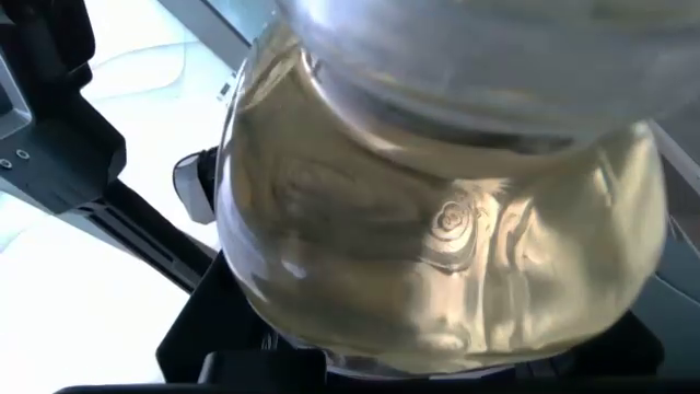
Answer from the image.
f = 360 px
Prompt: Tell me the distance from the viewpoint to pixel (x=151, y=254).
Response: around 35.3 cm

Prompt: Depth of pixel (x=108, y=157) from the viewer?
Response: around 30.2 cm

Prompt: Where along the depth axis is pixel (x=107, y=198), counting from the camera?
Response: around 32.0 cm

